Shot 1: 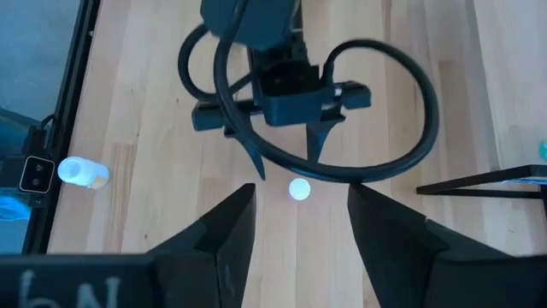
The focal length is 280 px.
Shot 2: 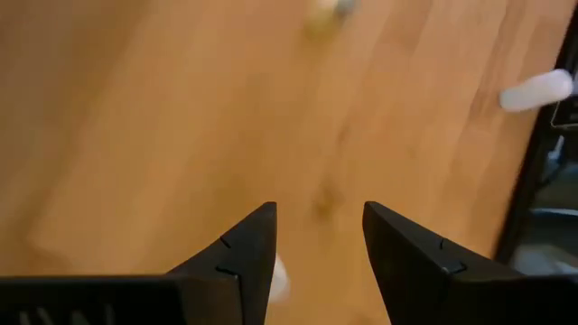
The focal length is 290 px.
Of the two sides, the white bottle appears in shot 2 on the right.
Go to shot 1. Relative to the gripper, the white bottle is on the left.
